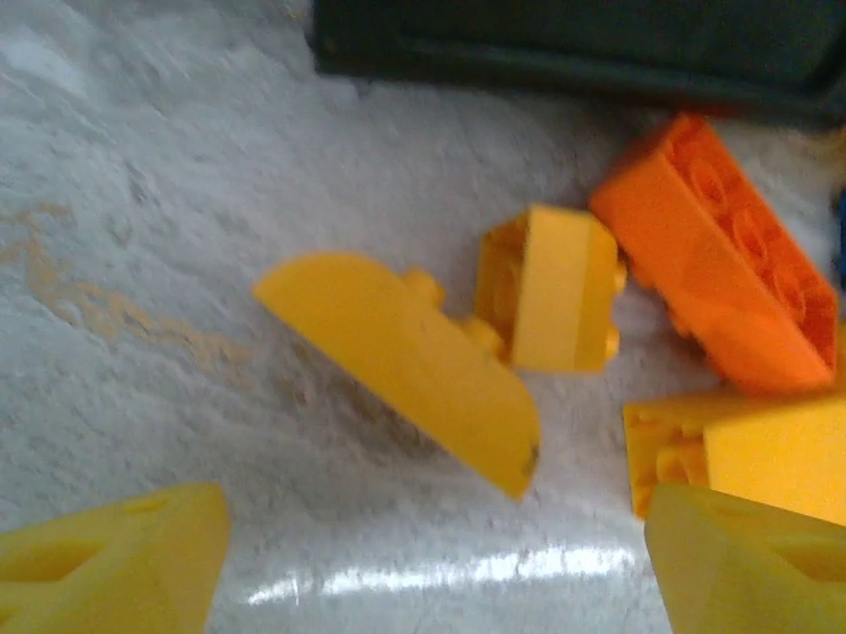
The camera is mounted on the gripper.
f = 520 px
The yellow block at <377, 322>: which way does the yellow lego at <550, 270> have to move to get there, right or left?
Left
Is the yellow block at <377, 322> narrow enough to fit in the gripper, which opens to 30 mm? Return a boolean.
True
Is the yellow lego at <550, 270> narrow enough for gripper fingers that max out at 73 mm? Return a boolean.
True
